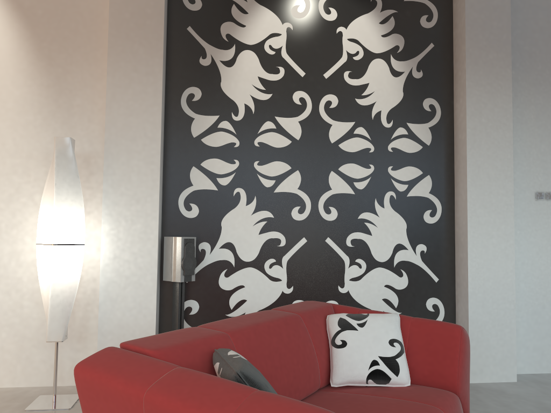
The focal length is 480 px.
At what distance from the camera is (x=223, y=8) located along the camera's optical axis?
12.6 ft

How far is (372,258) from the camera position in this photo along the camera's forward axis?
3.88 metres

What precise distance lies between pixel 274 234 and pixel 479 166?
1.73 m

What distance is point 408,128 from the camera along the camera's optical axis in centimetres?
399

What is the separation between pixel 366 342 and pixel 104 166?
2214mm

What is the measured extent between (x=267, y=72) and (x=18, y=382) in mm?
3007

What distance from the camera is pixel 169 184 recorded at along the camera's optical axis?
3706 mm

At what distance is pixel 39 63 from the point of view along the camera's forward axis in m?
3.63

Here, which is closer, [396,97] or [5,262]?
[5,262]

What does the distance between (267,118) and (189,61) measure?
2.49 feet

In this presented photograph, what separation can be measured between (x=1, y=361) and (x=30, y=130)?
1.71 meters

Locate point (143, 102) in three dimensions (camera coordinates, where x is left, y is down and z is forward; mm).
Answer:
(974, -768, 3520)

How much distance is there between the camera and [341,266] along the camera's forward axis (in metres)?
3.84

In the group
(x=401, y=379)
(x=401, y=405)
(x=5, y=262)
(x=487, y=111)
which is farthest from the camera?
(x=487, y=111)

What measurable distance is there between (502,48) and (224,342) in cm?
341

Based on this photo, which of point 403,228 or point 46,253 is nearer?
point 46,253

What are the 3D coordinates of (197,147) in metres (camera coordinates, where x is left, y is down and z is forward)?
(0.61, -0.46, 3.75)

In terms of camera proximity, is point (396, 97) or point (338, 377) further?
point (396, 97)

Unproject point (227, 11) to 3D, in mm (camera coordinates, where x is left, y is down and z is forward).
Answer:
(388, -1575, 3844)

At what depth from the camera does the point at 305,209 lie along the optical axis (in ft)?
12.6

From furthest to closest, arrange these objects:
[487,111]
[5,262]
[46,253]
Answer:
[487,111]
[5,262]
[46,253]

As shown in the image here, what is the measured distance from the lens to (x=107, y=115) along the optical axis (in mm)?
3482

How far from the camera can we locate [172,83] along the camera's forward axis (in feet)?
12.3
